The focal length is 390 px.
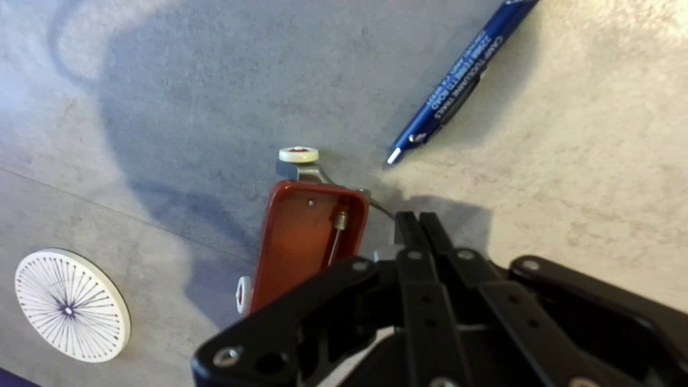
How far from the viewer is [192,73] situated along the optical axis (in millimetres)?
223

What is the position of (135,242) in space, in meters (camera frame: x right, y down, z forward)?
(-0.150, 0.033, 0.280)

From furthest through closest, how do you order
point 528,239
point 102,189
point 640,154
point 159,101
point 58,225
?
point 58,225 → point 102,189 → point 159,101 → point 528,239 → point 640,154

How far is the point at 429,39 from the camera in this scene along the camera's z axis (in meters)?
0.18

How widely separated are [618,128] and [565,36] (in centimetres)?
4.8

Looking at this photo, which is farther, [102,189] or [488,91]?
[102,189]

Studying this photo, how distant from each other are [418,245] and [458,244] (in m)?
0.09

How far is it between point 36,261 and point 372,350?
1.063 feet

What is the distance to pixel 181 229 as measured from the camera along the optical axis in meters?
0.27

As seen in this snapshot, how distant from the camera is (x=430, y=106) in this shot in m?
0.18

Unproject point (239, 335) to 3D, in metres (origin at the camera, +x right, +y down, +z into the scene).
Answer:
(-0.025, 0.032, 0.091)

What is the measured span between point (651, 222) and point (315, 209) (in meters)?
0.16

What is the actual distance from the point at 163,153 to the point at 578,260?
0.806 ft

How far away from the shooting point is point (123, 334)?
1.005 feet

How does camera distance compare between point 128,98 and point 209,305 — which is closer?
point 128,98

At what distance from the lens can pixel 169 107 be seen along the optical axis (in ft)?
0.77

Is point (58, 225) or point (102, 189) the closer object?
point (102, 189)

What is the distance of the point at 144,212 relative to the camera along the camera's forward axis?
0.27 m

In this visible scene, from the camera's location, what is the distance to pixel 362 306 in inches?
4.73

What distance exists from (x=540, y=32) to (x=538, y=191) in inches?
2.90

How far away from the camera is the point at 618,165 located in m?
0.18

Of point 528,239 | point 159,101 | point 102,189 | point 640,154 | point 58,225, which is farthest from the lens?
point 58,225

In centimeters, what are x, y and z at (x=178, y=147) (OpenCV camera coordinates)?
(-10.3, -3.0, 24.3)
